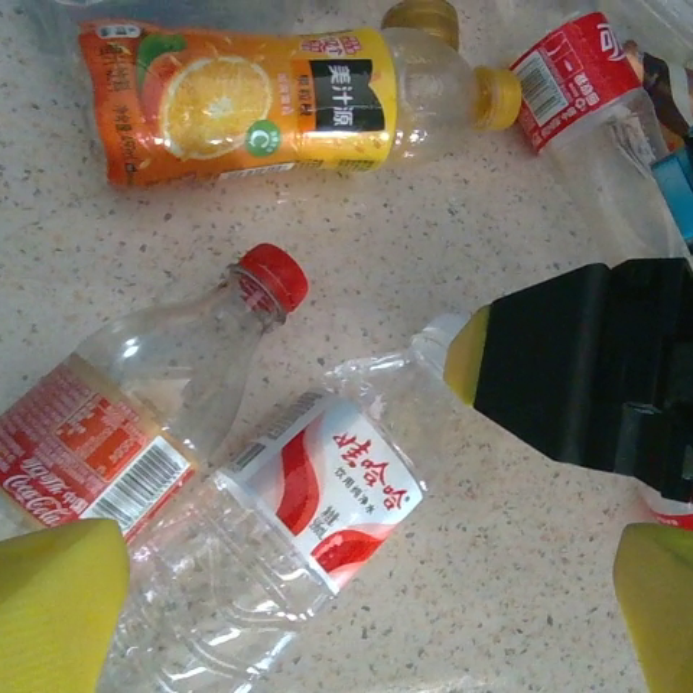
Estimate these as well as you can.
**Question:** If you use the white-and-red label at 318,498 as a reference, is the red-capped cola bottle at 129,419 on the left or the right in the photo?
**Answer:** left

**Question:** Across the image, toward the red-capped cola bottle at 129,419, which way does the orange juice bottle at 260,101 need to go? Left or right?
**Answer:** left

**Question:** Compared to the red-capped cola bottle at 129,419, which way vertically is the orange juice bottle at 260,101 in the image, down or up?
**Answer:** up

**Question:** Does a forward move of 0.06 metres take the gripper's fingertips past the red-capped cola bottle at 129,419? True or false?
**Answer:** False.

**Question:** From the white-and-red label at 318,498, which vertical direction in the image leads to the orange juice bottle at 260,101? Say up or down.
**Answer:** up

